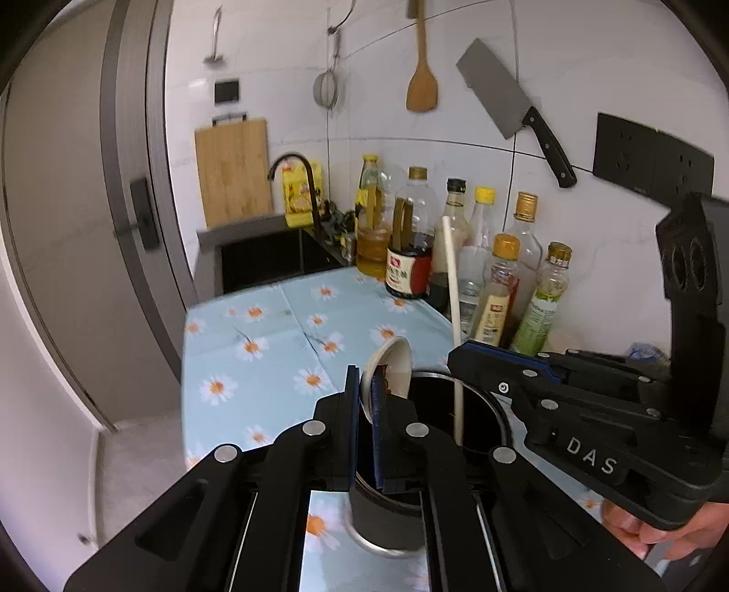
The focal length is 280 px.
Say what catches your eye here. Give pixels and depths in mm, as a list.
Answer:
- dark round utensil holder (495, 405): 163 mm
- cutting board (233, 173): 832 mm
- daisy-print tablecloth (274, 346): 449 mm
- white ceramic spoon (394, 367): 158 mm

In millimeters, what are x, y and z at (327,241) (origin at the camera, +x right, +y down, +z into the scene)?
(-120, -195, 847)

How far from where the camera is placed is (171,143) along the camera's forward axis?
0.674 meters

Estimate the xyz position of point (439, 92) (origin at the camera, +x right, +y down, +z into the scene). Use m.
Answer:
(0.144, -0.417, 0.424)

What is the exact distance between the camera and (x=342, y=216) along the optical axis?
87.1cm

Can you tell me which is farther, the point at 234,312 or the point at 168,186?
the point at 168,186

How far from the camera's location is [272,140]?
33.51 inches

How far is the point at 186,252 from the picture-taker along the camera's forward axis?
2.965 feet

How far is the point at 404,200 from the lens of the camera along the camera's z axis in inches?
18.81

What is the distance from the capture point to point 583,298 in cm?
31.2

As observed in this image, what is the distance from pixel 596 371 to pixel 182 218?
3.704 feet

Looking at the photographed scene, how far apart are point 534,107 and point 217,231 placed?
1.002 meters

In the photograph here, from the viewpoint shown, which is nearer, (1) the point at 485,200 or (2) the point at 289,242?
(1) the point at 485,200

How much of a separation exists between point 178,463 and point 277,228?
1217 millimetres

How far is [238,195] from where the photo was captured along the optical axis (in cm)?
87.9

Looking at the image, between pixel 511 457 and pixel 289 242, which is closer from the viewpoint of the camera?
pixel 511 457

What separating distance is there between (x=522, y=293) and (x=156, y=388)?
156.4 centimetres

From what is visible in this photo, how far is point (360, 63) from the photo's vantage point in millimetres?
600
